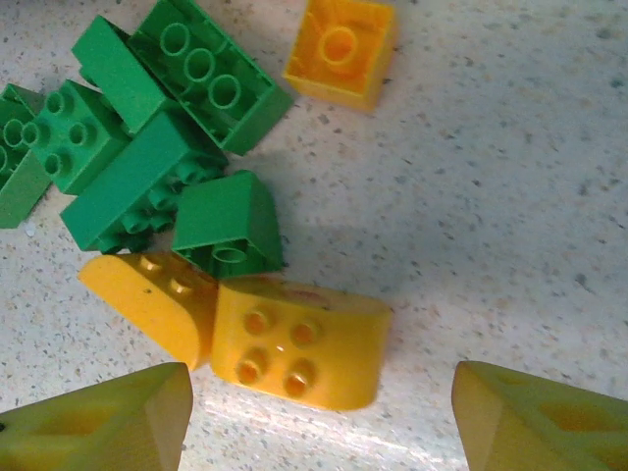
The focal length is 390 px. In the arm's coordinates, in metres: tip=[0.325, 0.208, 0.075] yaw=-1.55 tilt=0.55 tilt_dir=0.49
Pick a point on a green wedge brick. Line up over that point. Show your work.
Green wedge brick: at (226, 227)
Where the gripper would land: (343, 353)
Gap right in the picture: about -0.044 m
Gap up in the picture: about 0.040 m
Picture right, in the arm's axes = (cos(yaw), sin(yaw)) = (cos(-1.55), sin(-1.55)) = (0.021, -1.000)
Picture up, in the arm's axes = (-sin(yaw), cos(yaw)) = (1.000, 0.021)
Move = gap right * picture right + gap up * picture up = -0.044 * (0.021, -1.000) + 0.040 * (1.000, 0.021) = (0.039, 0.045) m
New position = tip + move = (0.325, 0.208) + (0.039, 0.045) = (0.364, 0.253) m
Length of the move = sqrt(0.039^2 + 0.045^2) = 0.060 m
Lined up already (within 0.02 m)? 0.060 >= 0.02, so no
